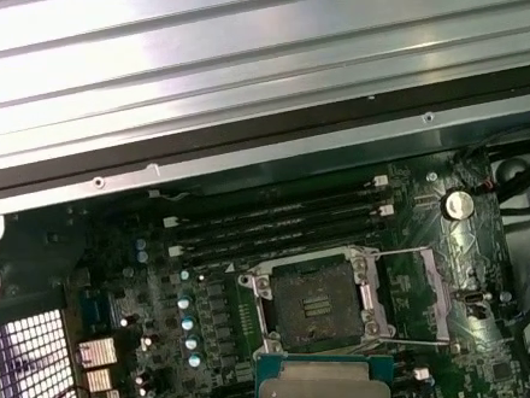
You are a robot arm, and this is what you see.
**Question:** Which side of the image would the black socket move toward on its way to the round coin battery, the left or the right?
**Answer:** right

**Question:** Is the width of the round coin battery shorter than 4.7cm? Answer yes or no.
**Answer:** yes

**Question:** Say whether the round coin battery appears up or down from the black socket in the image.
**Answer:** up

